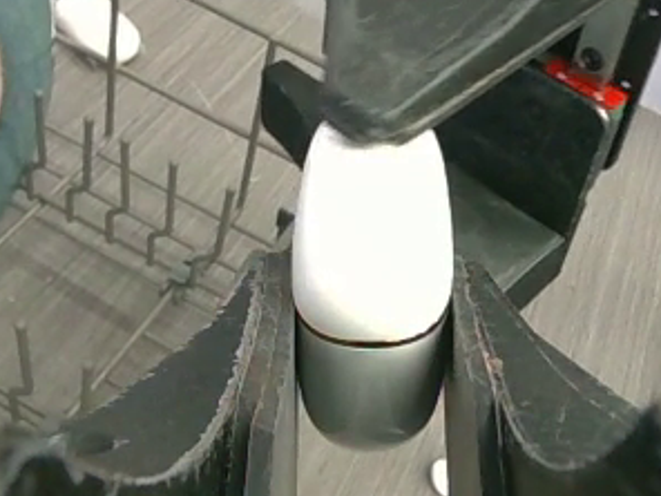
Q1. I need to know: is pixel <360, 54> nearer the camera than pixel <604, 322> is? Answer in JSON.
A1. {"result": true}

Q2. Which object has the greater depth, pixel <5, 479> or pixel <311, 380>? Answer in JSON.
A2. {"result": "pixel <311, 380>"}

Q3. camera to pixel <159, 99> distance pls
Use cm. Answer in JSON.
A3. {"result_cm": 58.9}

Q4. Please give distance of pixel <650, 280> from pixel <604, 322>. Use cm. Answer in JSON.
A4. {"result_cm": 6.2}

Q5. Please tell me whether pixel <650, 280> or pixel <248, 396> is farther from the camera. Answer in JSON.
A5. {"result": "pixel <650, 280>"}

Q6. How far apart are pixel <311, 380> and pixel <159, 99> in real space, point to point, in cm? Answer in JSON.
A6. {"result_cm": 49.2}

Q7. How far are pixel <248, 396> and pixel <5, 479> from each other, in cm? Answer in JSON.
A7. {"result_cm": 5.1}

